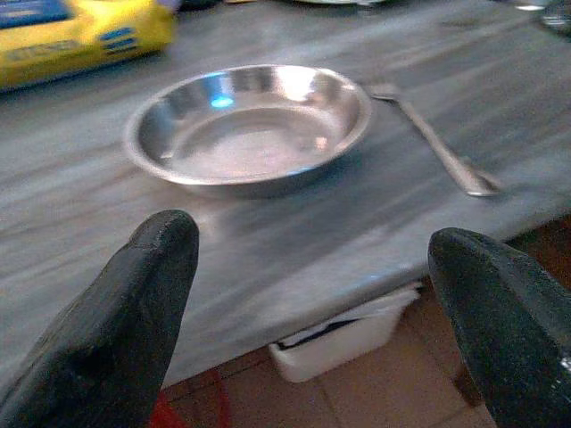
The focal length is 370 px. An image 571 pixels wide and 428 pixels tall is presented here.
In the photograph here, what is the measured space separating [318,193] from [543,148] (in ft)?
0.496

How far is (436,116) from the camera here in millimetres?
272

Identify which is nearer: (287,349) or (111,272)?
(111,272)

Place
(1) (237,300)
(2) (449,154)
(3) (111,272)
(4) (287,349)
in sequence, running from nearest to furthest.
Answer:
(3) (111,272) < (1) (237,300) < (2) (449,154) < (4) (287,349)

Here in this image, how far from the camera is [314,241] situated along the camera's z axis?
19.4cm

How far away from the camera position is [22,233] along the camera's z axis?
21.7 cm

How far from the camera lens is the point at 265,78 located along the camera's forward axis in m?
0.288

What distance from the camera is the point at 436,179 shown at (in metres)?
0.221

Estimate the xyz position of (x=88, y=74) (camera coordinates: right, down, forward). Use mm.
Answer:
(-218, -155, 398)

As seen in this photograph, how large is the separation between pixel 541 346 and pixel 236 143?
229 mm

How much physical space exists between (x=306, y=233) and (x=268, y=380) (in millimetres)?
768

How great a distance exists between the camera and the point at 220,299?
173 millimetres

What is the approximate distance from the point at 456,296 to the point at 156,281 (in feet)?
0.223

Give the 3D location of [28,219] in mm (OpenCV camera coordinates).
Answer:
(-161, 3, 225)

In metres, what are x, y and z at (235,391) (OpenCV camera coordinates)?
(-0.121, 0.416, 0.851)

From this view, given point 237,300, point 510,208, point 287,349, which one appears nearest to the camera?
point 237,300

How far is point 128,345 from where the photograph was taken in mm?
62

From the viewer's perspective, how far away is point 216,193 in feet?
0.666

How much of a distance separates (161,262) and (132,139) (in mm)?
176

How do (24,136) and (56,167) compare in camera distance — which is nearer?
(56,167)

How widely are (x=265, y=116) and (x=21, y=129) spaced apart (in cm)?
21.6

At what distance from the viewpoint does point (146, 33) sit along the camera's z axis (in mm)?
384

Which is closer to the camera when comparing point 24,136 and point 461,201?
point 461,201
